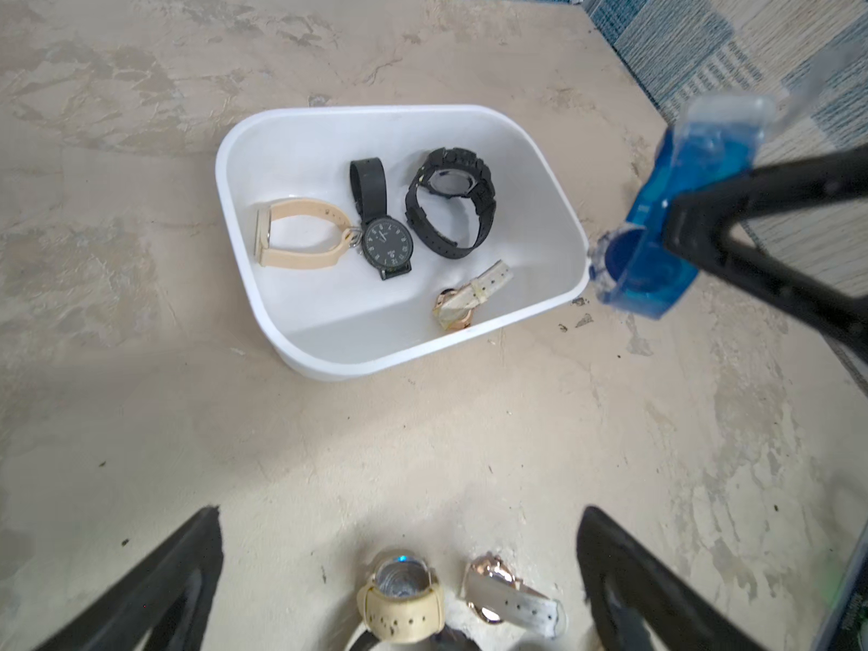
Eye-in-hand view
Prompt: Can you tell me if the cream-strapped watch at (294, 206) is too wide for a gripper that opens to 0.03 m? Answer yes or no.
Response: Yes

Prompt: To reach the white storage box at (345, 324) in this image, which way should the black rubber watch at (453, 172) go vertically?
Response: down

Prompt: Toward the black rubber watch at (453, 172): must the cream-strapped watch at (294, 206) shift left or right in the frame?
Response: right

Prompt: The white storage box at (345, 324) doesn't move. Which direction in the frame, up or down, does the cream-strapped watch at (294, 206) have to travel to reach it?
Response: down

